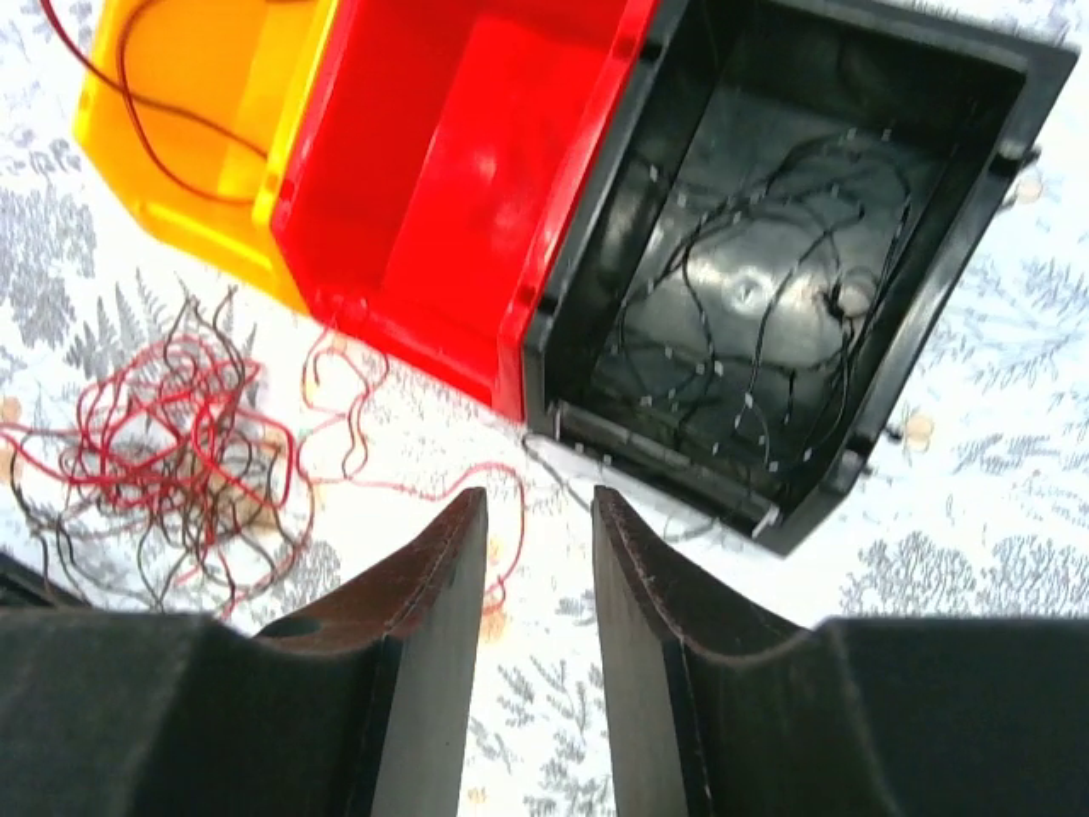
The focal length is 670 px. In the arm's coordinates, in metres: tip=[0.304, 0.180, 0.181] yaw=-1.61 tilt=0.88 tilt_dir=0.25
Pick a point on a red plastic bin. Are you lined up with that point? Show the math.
Red plastic bin: pixel (455, 119)
Going straight down, the gripper lands at: (646, 452)
Error right in the picture ≈ -0.101 m
Error up in the picture ≈ 0.155 m
Picture right, in the arm's axes = (cos(yaw), sin(yaw)) = (cos(-1.61), sin(-1.61)) = (-0.039, -0.999)
Picture up, in the arm's axes = (-sin(yaw), cos(yaw)) = (0.999, -0.039)
Move = error right * picture right + error up * picture up = -0.101 * (-0.039, -0.999) + 0.155 * (0.999, -0.039) = (0.159, 0.095) m
Goal = tip + move = (0.304, 0.180) + (0.159, 0.095) = (0.463, 0.275) m
Distance to move = sqrt(0.159^2 + 0.095^2) = 0.185 m
Lined up (within 0.02 m)? 0.185 >= 0.02, so no
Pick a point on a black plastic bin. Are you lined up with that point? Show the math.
Black plastic bin: pixel (810, 160)
Going straight down, the gripper lands at: (646, 452)
Error right in the picture ≈ 0.060 m
Error up in the picture ≈ 0.117 m
Picture right, in the arm's axes = (cos(yaw), sin(yaw)) = (cos(-1.61), sin(-1.61)) = (-0.039, -0.999)
Picture up, in the arm's axes = (-sin(yaw), cos(yaw)) = (0.999, -0.039)
Move = error right * picture right + error up * picture up = 0.060 * (-0.039, -0.999) + 0.117 * (0.999, -0.039) = (0.115, -0.065) m
Goal = tip + move = (0.304, 0.180) + (0.115, -0.065) = (0.419, 0.115) m
Distance to move = sqrt(0.115^2 + (-0.065)^2) = 0.132 m
Lined up (within 0.02 m)? 0.132 >= 0.02, so no
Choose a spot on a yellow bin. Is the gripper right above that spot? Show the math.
Yellow bin: pixel (235, 63)
Going straight down, the gripper lands at: (646, 452)
Error right in the picture ≈ -0.224 m
Error up in the picture ≈ 0.197 m
Picture right, in the arm's axes = (cos(yaw), sin(yaw)) = (cos(-1.61), sin(-1.61)) = (-0.039, -0.999)
Picture up, in the arm's axes = (-sin(yaw), cos(yaw)) = (0.999, -0.039)
Move = error right * picture right + error up * picture up = -0.224 * (-0.039, -0.999) + 0.197 * (0.999, -0.039) = (0.206, 0.216) m
Goal = tip + move = (0.304, 0.180) + (0.206, 0.216) = (0.510, 0.396) m
Distance to move = sqrt(0.206^2 + 0.216^2) = 0.298 m
Lined up (within 0.02 m)? 0.298 >= 0.02, so no
